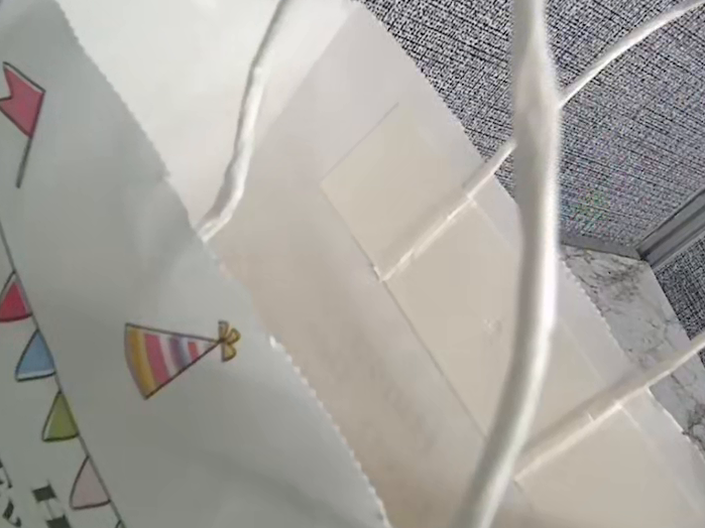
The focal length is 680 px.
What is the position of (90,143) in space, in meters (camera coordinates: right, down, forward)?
(-0.053, -0.024, 0.139)

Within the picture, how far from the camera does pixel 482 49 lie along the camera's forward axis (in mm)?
562

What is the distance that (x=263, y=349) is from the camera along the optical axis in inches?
4.88

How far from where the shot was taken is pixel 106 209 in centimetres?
14.0

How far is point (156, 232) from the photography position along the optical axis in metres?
0.13

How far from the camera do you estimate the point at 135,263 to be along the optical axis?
138mm

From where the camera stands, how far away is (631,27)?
0.58 m

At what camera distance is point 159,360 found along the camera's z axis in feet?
0.45

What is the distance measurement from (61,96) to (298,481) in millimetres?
88

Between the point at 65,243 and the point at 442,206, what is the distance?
0.424ft

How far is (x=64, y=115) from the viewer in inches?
5.62

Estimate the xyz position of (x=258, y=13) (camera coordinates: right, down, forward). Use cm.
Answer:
(-2.8, -7.2, 20.2)

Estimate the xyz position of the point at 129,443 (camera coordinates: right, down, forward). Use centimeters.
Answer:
(-4.5, 3.4, 14.7)

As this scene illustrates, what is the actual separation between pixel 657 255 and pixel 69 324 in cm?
89.1

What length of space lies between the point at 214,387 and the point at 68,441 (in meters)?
0.05

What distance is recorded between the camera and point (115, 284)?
0.14 m
